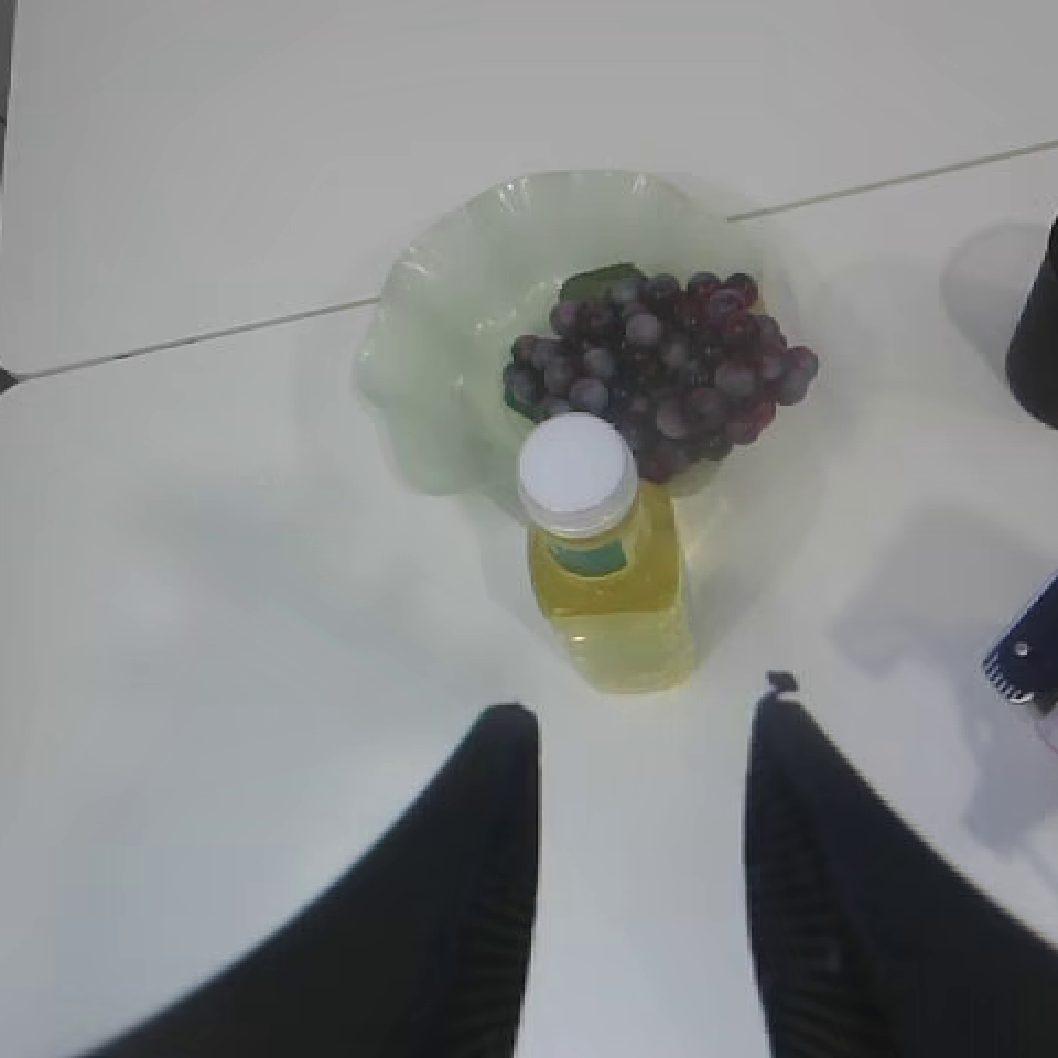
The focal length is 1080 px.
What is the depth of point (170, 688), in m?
0.58
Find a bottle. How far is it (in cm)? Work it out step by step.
Pixel: (605, 545)
Edge pixels: (529, 564), (677, 543)
Size in pixels = sqrt((677 - 529)**2 + (564 - 543)**2) = 149 px
Actual size ~ 5.9 cm
Depth = focal length * actual size / size in pixels = 1080 * 5.9 / 149 = 42.8 cm
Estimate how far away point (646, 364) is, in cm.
54.1
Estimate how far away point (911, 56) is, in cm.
68.3
